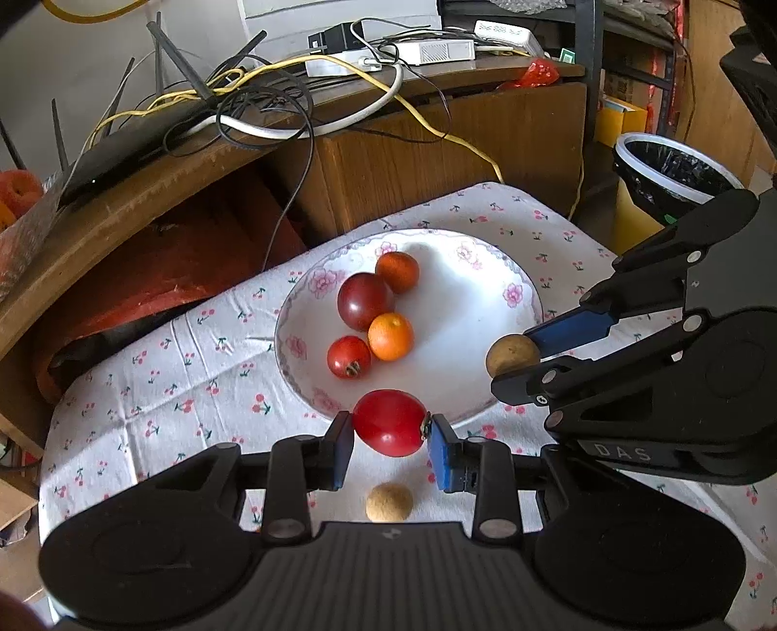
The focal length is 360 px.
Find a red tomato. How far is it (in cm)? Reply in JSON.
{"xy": [390, 423], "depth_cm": 14.0}
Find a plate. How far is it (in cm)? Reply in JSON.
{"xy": [527, 291], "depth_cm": 23.4}
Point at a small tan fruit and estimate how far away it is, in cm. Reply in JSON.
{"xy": [389, 503], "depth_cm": 17.2}
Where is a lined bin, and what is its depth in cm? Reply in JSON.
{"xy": [675, 170], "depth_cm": 48.6}
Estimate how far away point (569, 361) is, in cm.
13.0
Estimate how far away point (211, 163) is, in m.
0.217
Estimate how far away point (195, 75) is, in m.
0.285
